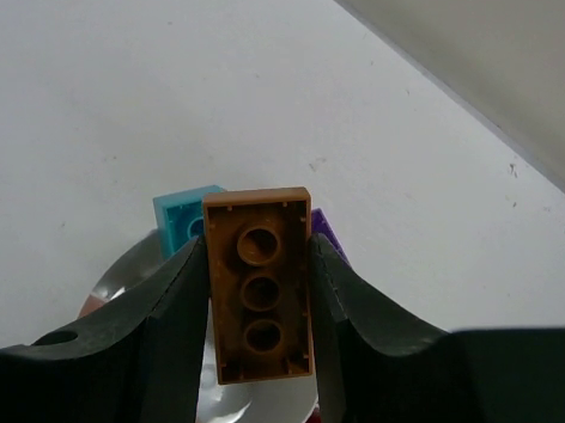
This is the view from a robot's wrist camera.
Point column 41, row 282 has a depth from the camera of 28.5 centimetres.
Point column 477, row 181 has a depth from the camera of 44.8 centimetres.
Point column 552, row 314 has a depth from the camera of 41.8 centimetres.
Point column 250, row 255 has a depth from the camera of 13.9 centimetres.
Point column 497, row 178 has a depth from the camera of 46.0 centimetres.
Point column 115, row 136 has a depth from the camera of 33.6 centimetres.
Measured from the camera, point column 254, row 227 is 13.6 centimetres away.
